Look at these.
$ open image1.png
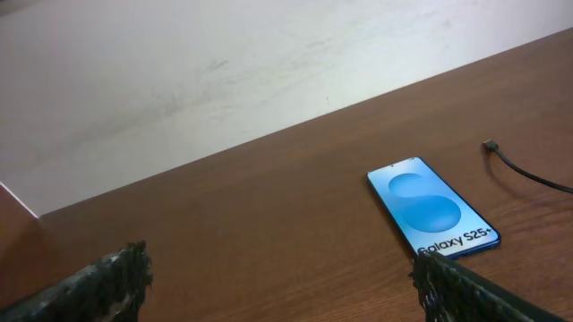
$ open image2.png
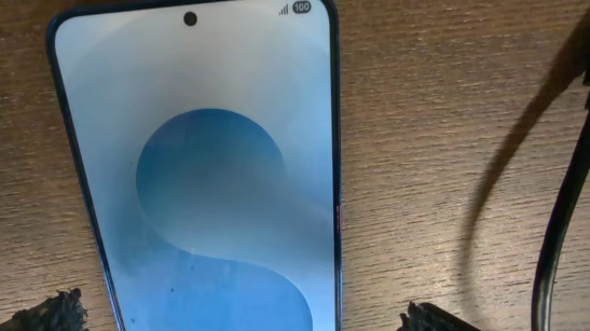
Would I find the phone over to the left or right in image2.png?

Left.

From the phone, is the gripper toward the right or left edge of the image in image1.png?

Left.

